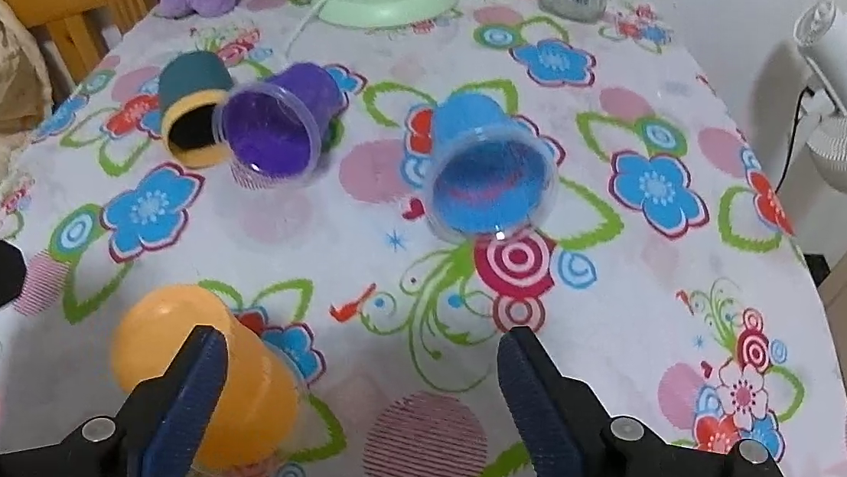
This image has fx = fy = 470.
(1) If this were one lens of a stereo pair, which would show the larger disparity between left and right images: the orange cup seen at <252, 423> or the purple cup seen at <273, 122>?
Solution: the orange cup
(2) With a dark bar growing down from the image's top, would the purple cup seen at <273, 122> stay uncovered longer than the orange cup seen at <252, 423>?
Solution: no
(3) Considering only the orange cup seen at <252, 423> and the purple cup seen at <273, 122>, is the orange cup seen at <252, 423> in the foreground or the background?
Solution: the foreground
